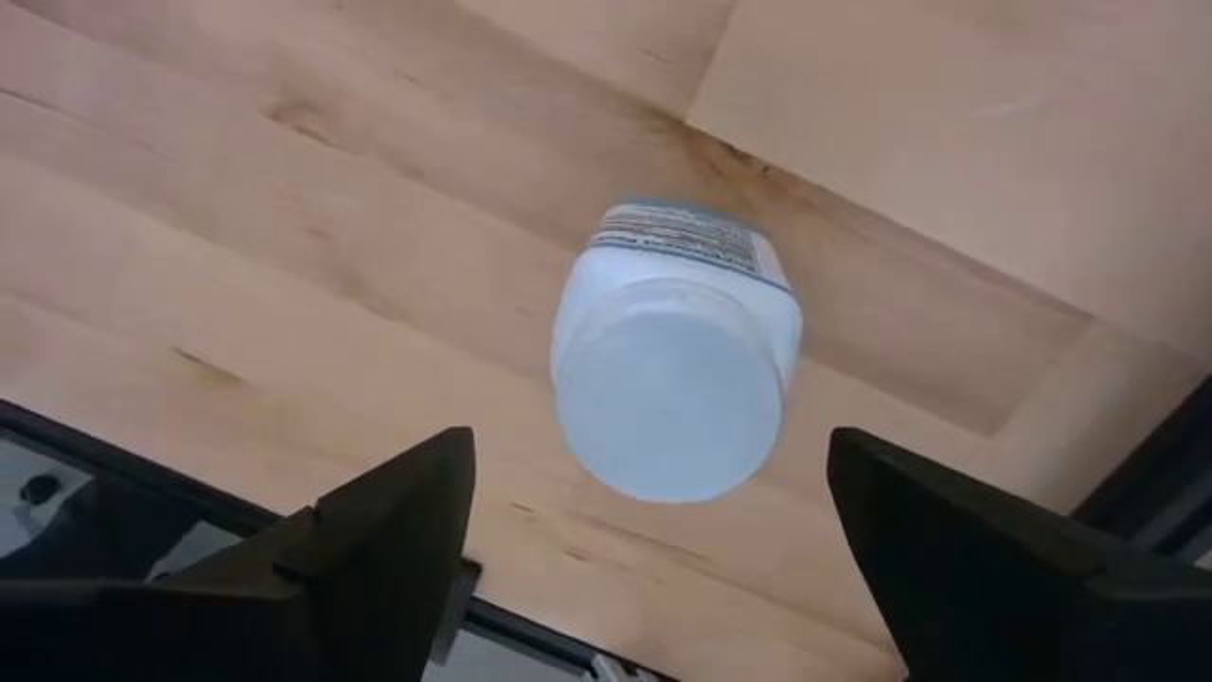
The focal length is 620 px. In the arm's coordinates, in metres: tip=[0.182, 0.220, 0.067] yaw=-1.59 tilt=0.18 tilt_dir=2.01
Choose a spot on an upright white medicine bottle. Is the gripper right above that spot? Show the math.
Upright white medicine bottle: at (671, 372)
Where the gripper would land: (659, 450)
Error right in the image: about 0.002 m
Error up in the image: about 0.020 m
Image right, in the arm's axes = (cos(yaw), sin(yaw)) = (cos(-1.59), sin(-1.59)) = (-0.019, -1.000)
Image up, in the arm's axes = (-sin(yaw), cos(yaw)) = (1.000, -0.019)
Move = error right * image right + error up * image up = 0.002 * (-0.019, -1.000) + 0.020 * (1.000, -0.019) = (0.020, -0.002) m
Goal = tip + move = (0.182, 0.220) + (0.020, -0.002) = (0.202, 0.218) m
Distance to move = sqrt(0.020^2 + (-0.002)^2) = 0.02010 m
Lined up (within 0.02 m)? 0.02010 >= 0.02, so no
